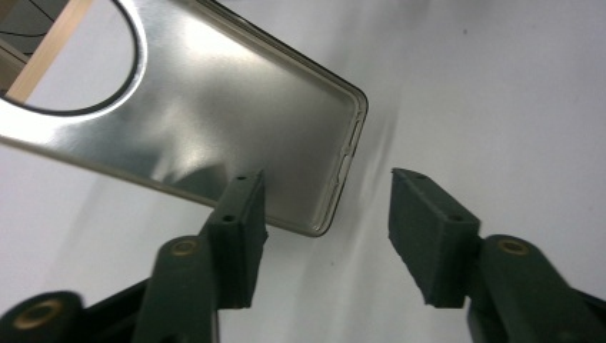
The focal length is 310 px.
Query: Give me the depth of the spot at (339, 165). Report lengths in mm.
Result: 160 mm
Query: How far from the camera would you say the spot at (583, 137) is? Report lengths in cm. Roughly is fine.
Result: 16 cm
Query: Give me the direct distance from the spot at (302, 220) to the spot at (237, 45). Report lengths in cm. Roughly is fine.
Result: 9 cm
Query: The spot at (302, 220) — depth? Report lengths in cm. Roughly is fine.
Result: 15 cm
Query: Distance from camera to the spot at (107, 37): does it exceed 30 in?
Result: no
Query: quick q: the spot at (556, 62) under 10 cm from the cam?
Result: no
